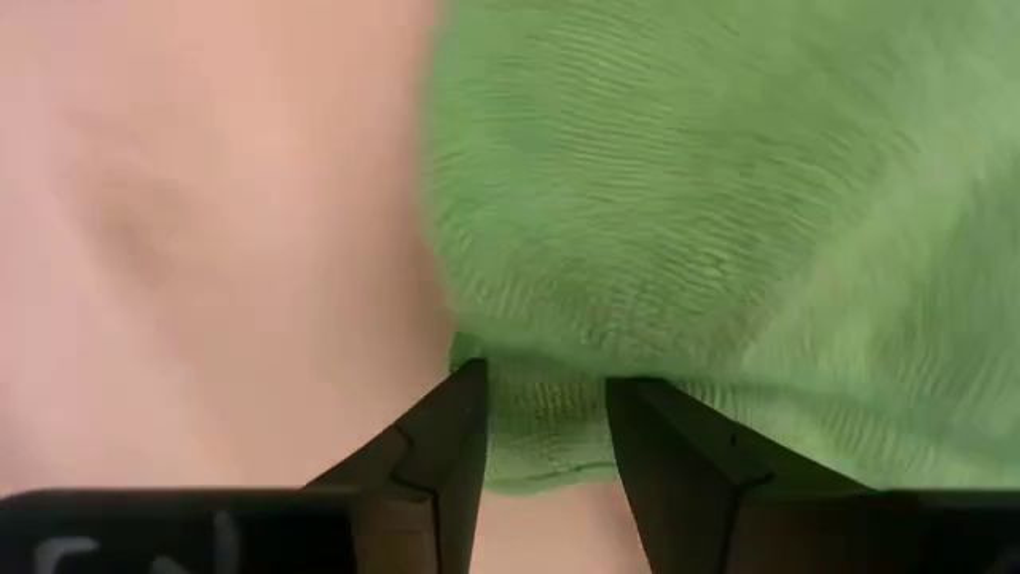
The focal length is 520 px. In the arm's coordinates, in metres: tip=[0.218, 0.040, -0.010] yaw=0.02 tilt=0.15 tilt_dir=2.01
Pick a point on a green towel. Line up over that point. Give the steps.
Green towel: at (724, 166)
Where the gripper would land: (561, 377)
Error right in the picture ≈ 0.028 m
Error up in the picture ≈ 0.043 m
Picture right, in the arm's axes = (cos(yaw), sin(yaw)) = (cos(0.02), sin(0.02)) = (1.000, 0.020)
Picture up, in the arm's axes = (-sin(yaw), cos(yaw)) = (-0.020, 1.000)
Move = error right · picture right + error up · picture up = 0.028 · (1.000, 0.020) + 0.043 · (-0.020, 1.000) = (0.027, 0.044) m
Goal = tip + move = (0.218, 0.040) + (0.027, 0.044) = (0.245, 0.084) m
Distance to move = √(0.027² + 0.044²) = 0.052 m
Lined up already (within 0.02 m)? 0.052 ≥ 0.02, so no
